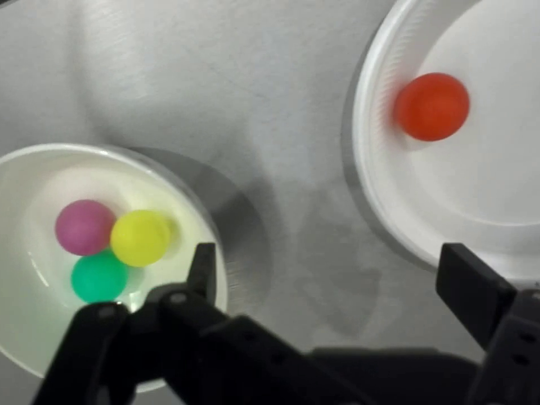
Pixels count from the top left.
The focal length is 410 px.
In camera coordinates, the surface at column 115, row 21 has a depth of 26.3 centimeters.
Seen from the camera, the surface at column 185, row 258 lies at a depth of 31.2 centimeters.
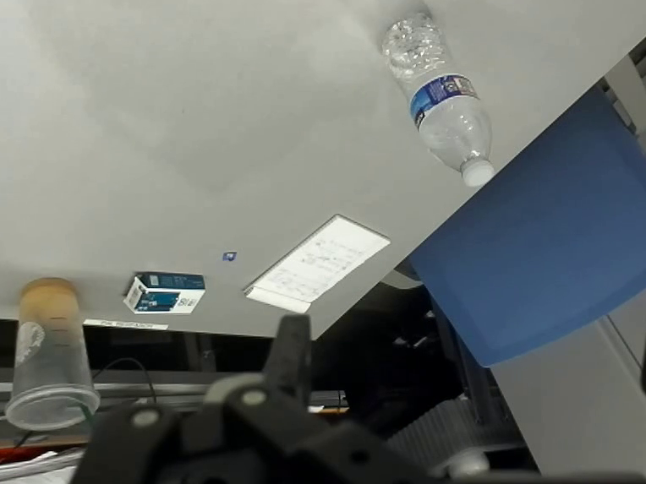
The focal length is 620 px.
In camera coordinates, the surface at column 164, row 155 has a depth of 70.7 centimeters.
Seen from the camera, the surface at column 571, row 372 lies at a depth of 206.0 centimeters.
